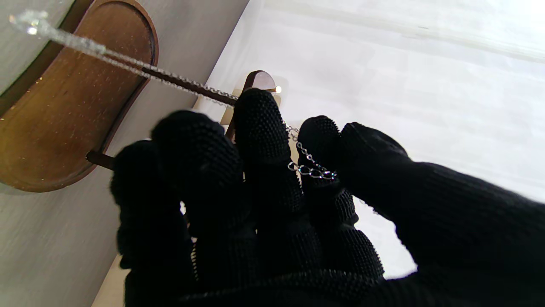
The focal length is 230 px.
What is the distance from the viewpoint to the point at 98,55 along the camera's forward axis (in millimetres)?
252

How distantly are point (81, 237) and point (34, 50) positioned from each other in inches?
10.21

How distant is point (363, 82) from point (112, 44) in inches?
18.31

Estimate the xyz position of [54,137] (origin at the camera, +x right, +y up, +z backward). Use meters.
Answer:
(-0.230, 0.014, -0.236)

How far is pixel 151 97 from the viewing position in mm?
380

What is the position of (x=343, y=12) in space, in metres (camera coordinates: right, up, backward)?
(0.166, 0.353, -0.589)

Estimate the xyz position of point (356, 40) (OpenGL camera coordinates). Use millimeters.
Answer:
(190, 267, -562)

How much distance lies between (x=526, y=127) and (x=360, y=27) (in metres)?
0.420

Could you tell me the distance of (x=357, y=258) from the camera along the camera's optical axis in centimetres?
10.0

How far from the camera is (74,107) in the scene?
0.245 m

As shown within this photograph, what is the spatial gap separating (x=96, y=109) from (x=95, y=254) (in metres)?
0.253

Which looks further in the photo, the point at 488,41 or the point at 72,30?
the point at 488,41

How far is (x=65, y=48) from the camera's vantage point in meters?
0.217

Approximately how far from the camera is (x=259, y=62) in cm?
55.5

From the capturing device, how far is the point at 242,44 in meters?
0.574

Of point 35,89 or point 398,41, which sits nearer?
point 35,89

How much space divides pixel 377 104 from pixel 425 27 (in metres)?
0.250

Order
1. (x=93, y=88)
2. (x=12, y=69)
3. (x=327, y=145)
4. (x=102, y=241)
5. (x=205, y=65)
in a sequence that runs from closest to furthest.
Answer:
(x=327, y=145)
(x=12, y=69)
(x=93, y=88)
(x=102, y=241)
(x=205, y=65)

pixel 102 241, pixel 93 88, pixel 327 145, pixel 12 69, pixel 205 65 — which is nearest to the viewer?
pixel 327 145

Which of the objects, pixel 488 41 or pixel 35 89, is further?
pixel 488 41

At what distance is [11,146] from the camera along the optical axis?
20.1 centimetres

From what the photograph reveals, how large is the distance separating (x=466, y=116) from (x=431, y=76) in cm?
11.5

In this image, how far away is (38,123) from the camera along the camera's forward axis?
216 mm
